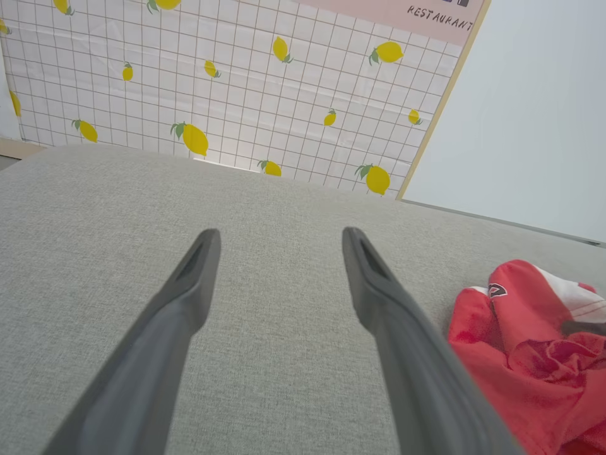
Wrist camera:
Prompt: Give me the range from the camera to the spot at pixel (539, 29). Measure in centimetres.
Response: 89.6 cm

Prompt: Give me the range from the camera to the spot at pixel (76, 182). Measure in centimetres.
Response: 31.9 cm

Prompt: Give me the range from the camera to the spot at pixel (53, 380). Measure in centimetres.
Response: 16.1 cm

Prompt: Give me the range from the camera to the spot at pixel (329, 306). Measure in centimetres.
Response: 25.8 cm

Prompt: Give me the range from the camera to the spot at pixel (375, 16). Measure in centimetres.
Response: 75.7 cm

